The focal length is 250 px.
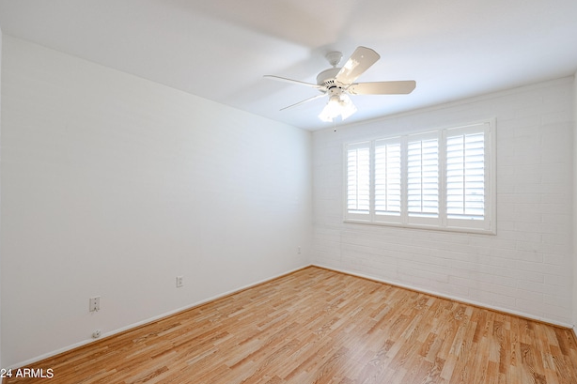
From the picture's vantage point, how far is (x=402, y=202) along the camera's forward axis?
3.64 meters

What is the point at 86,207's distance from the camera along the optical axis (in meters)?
2.22

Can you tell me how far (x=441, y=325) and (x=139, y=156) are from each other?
11.6 feet

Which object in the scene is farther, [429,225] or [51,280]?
[429,225]

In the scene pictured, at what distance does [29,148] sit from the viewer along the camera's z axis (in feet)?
6.39

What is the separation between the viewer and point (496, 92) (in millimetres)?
2917

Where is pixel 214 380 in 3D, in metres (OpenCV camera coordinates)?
(-0.53, 1.36, 1.81)

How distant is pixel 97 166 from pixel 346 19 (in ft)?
7.90

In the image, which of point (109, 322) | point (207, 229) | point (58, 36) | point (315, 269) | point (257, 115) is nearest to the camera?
point (58, 36)

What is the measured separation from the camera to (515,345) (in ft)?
7.38

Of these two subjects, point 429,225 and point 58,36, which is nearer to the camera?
point 58,36

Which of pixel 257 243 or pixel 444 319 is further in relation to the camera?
pixel 257 243

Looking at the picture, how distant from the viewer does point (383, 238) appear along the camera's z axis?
12.6 feet

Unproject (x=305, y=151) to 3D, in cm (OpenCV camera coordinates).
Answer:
(32, -75, 464)

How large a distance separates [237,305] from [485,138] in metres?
3.57

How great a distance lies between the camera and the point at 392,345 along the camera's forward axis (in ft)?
7.35

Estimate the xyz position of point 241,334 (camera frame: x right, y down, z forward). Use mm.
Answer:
(-454, 1367, 2401)

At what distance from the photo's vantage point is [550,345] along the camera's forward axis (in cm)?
224

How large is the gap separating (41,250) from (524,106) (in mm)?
4854

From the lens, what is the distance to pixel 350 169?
4233 millimetres

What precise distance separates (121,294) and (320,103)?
3085 mm

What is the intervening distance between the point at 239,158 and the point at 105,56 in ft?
5.76

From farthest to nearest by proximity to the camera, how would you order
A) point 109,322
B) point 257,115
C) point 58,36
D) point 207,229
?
point 257,115
point 207,229
point 109,322
point 58,36
